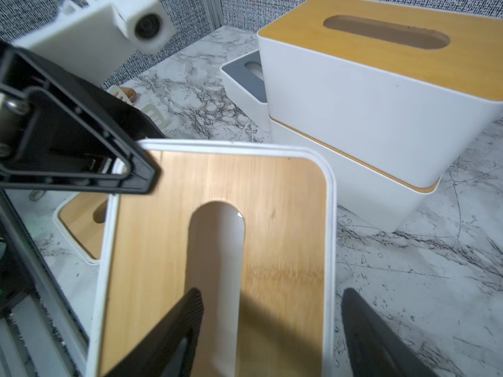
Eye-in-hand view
**What is the projected distance from the fingertips to the bamboo-lidded white tissue box at (273, 196) along the approach direction?**
2.9 cm

**up or down in the picture so the gripper points at the bamboo-lidded white tissue box at (273, 196)**
up

**How far sideways must you move the gripper to be aligned with the bamboo-lidded white tissue box at (273, 196)?**
0.1 cm to the left

